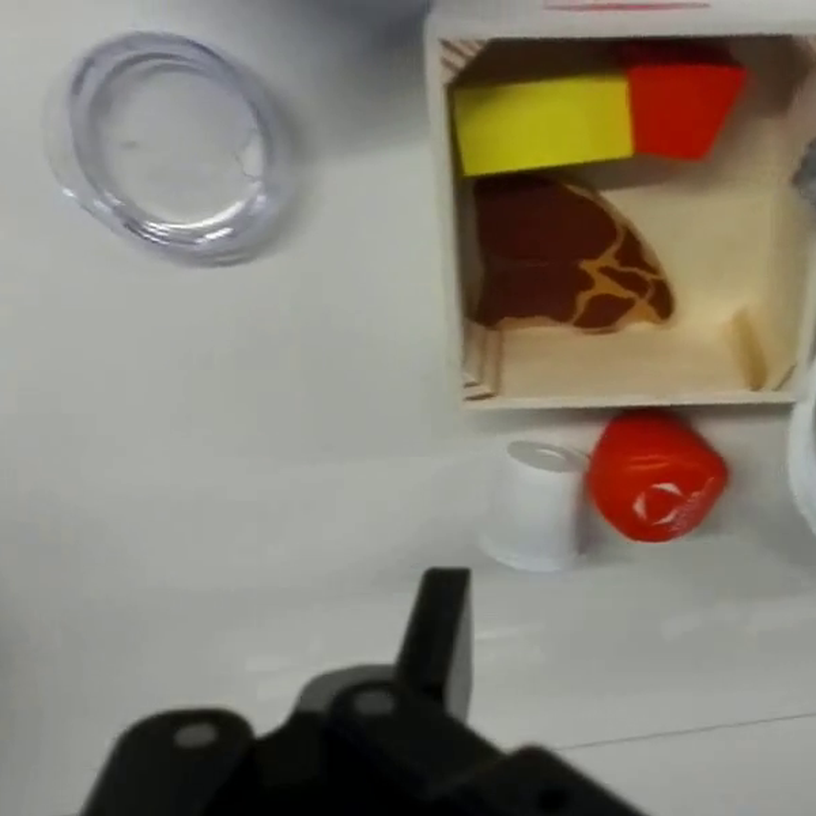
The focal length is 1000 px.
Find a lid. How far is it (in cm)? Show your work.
Pixel: (167, 161)
Endpoints: (129, 237), (218, 53)
Apparent span = √((218 - 129)² + (237 - 53)²) = 204 px
Actual span ≈ 7.7 cm
Depth = focal length × actual span / apparent span = 1000 × 7.7 / 204 = 37.7 cm
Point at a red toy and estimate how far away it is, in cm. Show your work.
Pixel: (687, 76)
Endpoints: (630, 100), (736, 100)
Apparent span = 736 - 630 = 106 px
Actual span ≈ 3.5 cm
Depth = focal length × actual span / apparent span = 1000 × 3.5 / 106 = 33.0 cm
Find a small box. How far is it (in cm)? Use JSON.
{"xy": [682, 328], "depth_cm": 41.3}
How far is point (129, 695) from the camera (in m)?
0.522
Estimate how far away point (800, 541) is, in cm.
48.8
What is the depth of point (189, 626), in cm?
49.9
